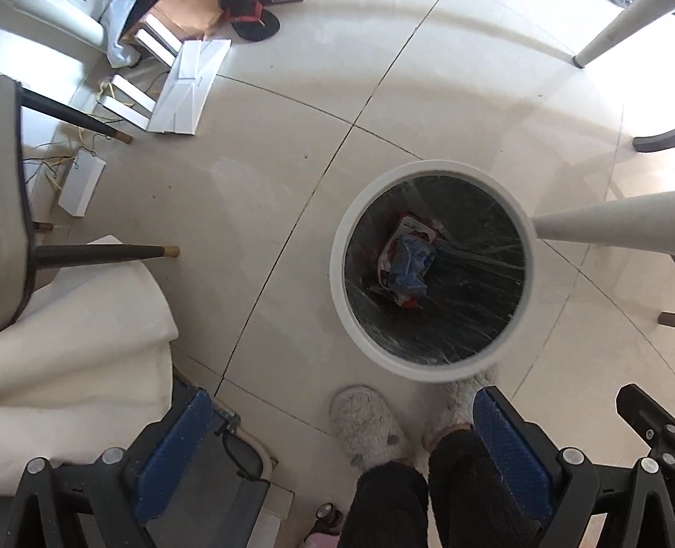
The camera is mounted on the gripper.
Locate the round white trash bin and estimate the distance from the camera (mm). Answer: (338, 275), 382 mm
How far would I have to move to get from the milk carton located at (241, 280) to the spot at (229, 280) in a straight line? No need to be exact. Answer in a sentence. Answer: I'd need a view that shows the milk carton, and this one doesn't.
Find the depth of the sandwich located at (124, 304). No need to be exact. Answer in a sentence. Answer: I don't see a sandwich.
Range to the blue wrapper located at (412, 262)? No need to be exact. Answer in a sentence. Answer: In this image, the depth of the blue wrapper located at (412, 262) is roughly 543 mm.
